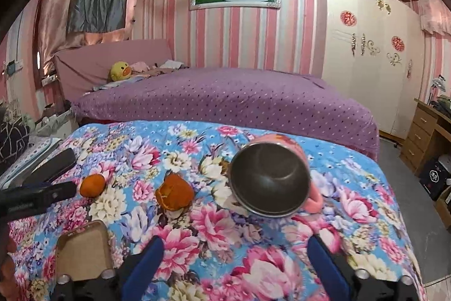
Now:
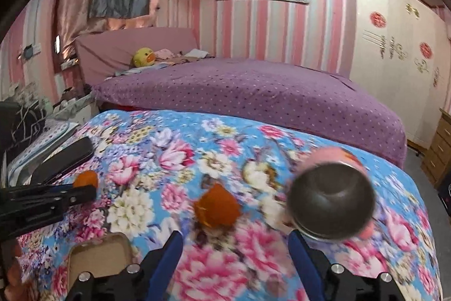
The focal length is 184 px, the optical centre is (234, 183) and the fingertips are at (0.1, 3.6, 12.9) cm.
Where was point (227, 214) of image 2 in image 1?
[182, 197]
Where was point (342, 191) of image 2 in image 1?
[281, 171]
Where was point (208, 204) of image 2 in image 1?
[166, 191]
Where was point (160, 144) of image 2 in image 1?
[133, 149]
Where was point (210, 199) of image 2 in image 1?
[168, 186]
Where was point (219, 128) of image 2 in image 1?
[182, 132]
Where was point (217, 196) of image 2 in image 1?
[173, 182]
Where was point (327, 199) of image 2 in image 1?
[267, 178]
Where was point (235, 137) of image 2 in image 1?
[195, 138]
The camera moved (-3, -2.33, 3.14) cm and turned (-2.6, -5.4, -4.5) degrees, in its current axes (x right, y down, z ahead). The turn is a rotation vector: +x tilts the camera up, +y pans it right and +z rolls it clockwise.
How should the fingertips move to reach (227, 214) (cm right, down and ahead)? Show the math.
Match in image 1: (182, 197)
Lens distortion: small
Without the rotation = (182, 197) rotated by (2.6, 5.4, 4.5) degrees = (200, 185)
Parallax in y = 185 − 214 = -29 px
Pixels from centre = 185 − 183 = 2 px
Depth = (focal length × move down − pixels from centre × move ahead) ÷ parallax = (184 × (-2.33) − 2 × 3.14) ÷ (-29) = (-428.72 − 6.28) ÷ (-29) = -435 ÷ (-29) = 15.0 cm
Right of the camera = (x − centre x) × depth ÷ focal length = (227 − 234) × 15.0 ÷ 184 = -0.6 cm
Down from the camera = (y − centre y) × depth ÷ focal length = (214 − 183) × 15.0 ÷ 184 = 2.5 cm
Offset = (right, down, depth) − fingertips = (-0.6, 2.5, 15.0) − (0.1, 3.6, 12.9) = (-0.7, -1.1, 2.1) cm
If I closed now, would that point be between the fingertips? no
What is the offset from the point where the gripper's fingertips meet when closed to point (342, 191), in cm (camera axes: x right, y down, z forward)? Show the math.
Match in image 1: (281, 171)
Lens distortion: too large to triangulate
Depth ≈ 15.1 cm
Right of the camera ≈ 10.2 cm
Down from the camera ≈ 0.8 cm
Offset = (right, down, depth) − fingertips = (10.2, 0.8, 15.1) − (0.1, 3.6, 12.9) = (10.1, -2.8, 2.2) cm
If I closed now, would that point be between the fingertips? no
